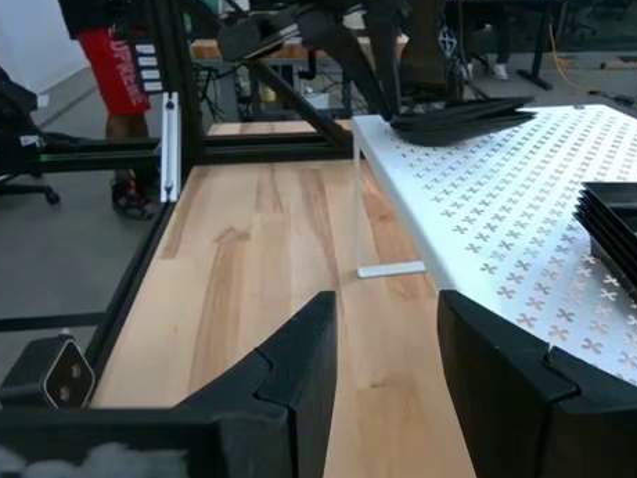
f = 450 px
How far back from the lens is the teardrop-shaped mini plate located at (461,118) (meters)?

0.292 m

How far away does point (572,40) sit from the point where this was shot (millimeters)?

4250 mm

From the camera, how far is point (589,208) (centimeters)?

17.6 cm

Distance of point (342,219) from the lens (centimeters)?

52.4 cm

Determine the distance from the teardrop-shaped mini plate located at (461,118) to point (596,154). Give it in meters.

0.091 m

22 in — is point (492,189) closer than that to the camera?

Yep

